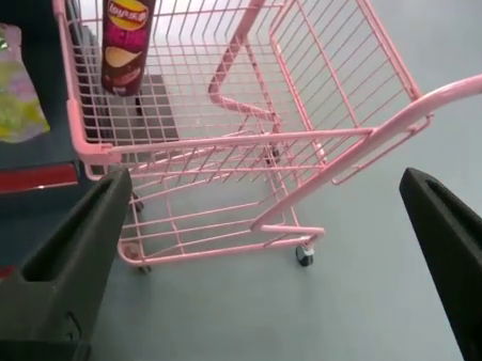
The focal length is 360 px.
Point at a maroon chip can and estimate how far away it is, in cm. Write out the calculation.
Location: (127, 43)
Edges: (102, 45), (147, 48)
Apparent size = sqrt((147 - 102)^2 + (48 - 45)^2) = 45 px
Real size: about 6.1 cm
Distance from the camera = focal length * real size / apparent size = 360 * 6.1 / 45 = 48.8 cm
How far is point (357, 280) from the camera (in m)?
1.221
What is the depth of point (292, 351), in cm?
108.2
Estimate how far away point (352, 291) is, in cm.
120.0
